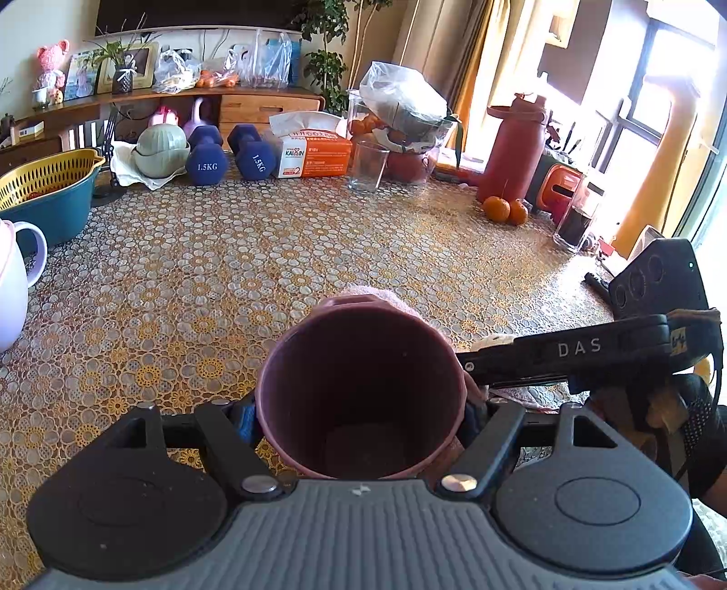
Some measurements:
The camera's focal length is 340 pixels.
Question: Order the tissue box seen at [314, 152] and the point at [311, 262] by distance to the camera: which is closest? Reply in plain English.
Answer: The point at [311, 262] is in front.

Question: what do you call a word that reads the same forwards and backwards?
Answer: it's called a palindrome, like 'level'.

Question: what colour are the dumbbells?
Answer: dark blue

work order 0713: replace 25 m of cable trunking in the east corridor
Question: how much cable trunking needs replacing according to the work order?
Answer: 25 m

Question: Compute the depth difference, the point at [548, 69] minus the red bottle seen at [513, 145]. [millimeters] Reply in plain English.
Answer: Around 1190 mm deeper.

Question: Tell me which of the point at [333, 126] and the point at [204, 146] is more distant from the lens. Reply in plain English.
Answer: The point at [333, 126].

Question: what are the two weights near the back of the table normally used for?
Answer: exercise and strength training

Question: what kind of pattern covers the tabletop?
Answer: it's covered in a busy pattern of small round, flower-like shapes.

